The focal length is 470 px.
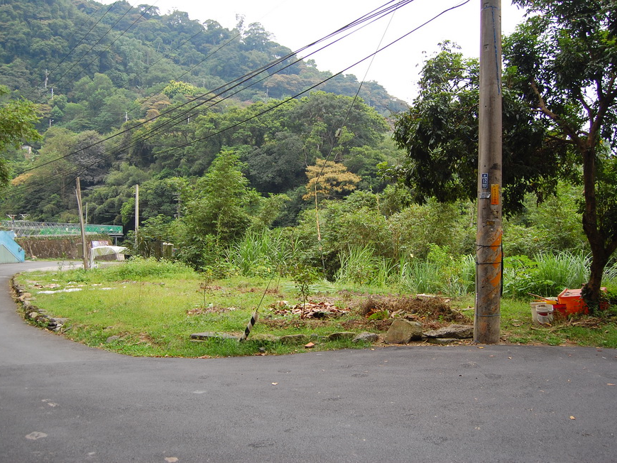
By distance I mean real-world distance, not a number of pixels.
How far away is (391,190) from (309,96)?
1348 inches

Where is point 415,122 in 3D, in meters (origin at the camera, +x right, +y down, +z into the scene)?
(1.97, -2.02, 8.73)

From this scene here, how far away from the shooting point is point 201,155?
5172 centimetres

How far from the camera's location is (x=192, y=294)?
1285 centimetres

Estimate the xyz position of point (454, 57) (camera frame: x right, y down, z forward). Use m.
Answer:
(2.88, -3.44, 9.37)

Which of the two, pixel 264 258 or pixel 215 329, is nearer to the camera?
pixel 215 329

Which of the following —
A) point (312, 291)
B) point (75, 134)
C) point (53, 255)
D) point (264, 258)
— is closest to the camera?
point (312, 291)

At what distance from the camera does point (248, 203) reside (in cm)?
2412

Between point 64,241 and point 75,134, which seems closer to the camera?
point 64,241

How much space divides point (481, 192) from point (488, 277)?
1.28 m

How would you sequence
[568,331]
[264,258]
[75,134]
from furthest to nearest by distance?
[75,134] → [264,258] → [568,331]

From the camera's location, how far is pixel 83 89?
6947 cm

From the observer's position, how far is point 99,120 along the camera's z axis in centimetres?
7053

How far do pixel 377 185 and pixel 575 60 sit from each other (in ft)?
115

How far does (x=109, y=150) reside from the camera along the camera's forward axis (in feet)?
209

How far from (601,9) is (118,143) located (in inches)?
2491

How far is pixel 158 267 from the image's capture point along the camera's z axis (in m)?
19.4

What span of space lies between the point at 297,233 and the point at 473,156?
39.0 feet

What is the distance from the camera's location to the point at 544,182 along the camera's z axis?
10.1 meters

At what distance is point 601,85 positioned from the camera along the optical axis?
846 centimetres

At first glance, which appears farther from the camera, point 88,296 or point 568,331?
point 88,296

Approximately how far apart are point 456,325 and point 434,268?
18.8 ft

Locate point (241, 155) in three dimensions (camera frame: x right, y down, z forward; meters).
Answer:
(-7.15, -7.99, 49.27)
